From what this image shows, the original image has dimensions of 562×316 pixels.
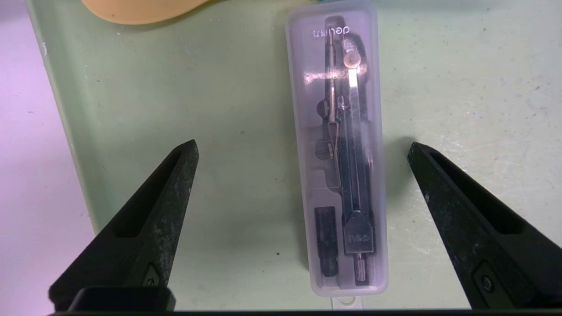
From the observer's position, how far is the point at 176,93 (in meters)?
0.135

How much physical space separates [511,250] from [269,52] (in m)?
0.110

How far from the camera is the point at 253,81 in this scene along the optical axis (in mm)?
130

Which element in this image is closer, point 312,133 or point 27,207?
point 312,133

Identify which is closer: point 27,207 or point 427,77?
point 427,77

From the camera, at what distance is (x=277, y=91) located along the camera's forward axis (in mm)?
129

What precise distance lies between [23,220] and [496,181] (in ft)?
0.813

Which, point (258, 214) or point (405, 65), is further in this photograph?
point (258, 214)

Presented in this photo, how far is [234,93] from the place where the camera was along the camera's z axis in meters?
0.131

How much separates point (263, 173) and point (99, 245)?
7.8 cm

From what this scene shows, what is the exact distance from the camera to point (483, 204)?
0.085 m

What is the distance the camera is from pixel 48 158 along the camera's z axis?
5.96 inches

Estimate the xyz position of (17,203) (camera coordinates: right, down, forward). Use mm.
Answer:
(-149, 25, 159)

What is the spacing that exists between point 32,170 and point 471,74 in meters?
0.224

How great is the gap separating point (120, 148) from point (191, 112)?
4.2cm

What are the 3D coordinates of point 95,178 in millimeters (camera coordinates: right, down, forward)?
(-98, 10, 148)

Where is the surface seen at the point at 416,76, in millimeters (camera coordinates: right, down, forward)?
(58, -36, 121)

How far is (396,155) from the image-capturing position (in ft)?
0.421

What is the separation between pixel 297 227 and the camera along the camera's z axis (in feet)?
0.461

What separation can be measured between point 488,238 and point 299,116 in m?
0.078

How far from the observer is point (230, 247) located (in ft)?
0.480
